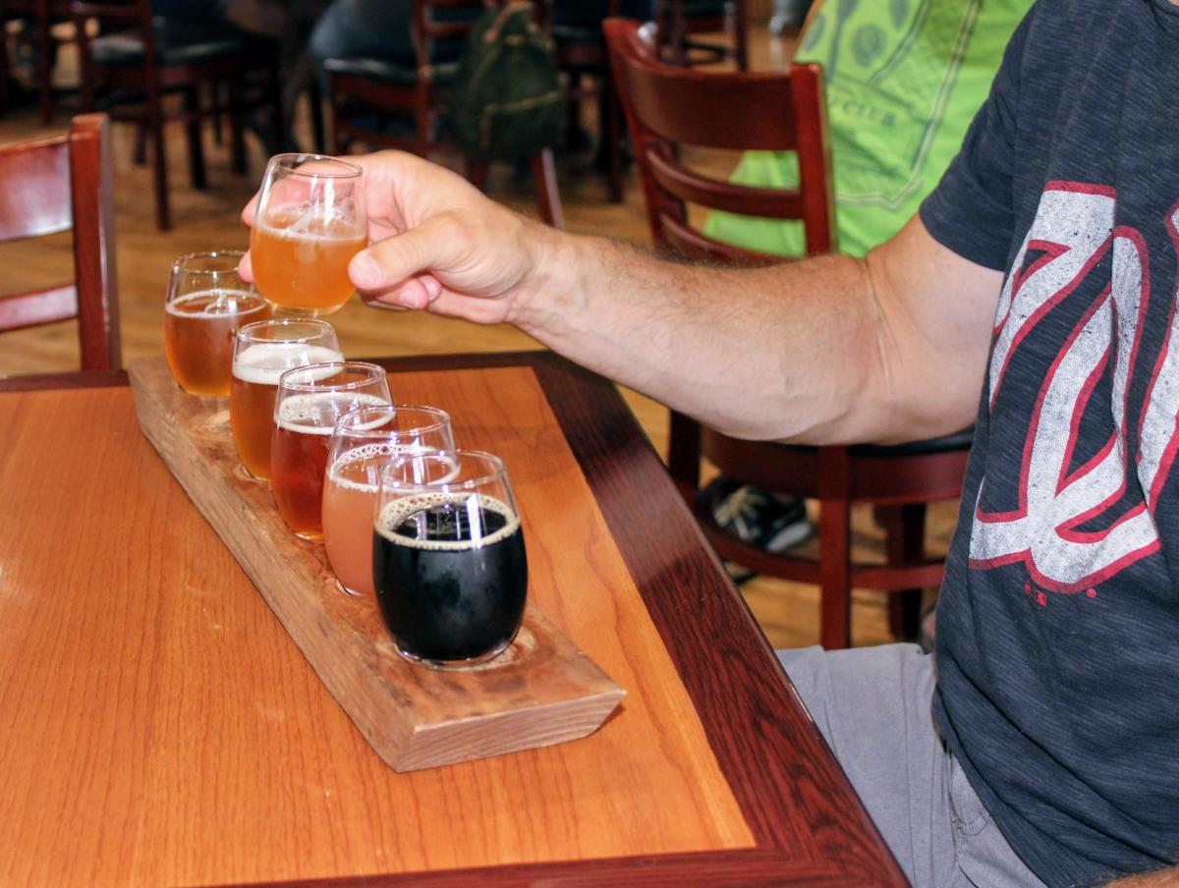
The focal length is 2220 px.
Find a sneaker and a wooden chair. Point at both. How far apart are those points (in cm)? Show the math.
Sneaker: pixel (757, 519), depth ≈ 351.8 cm
Wooden chair: pixel (774, 468), depth ≈ 267.2 cm
Gap in the image plane ≈ 10.1 cm
Depth gap = 351.8 - 267.2 = 84.6 cm
Distance = √(gap in the image plane² + depth gap²) = √(10.1² + 84.6²) = 85.2 cm
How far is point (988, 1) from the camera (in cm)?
274.3
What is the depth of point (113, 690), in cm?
164.5
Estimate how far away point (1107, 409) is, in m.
1.78
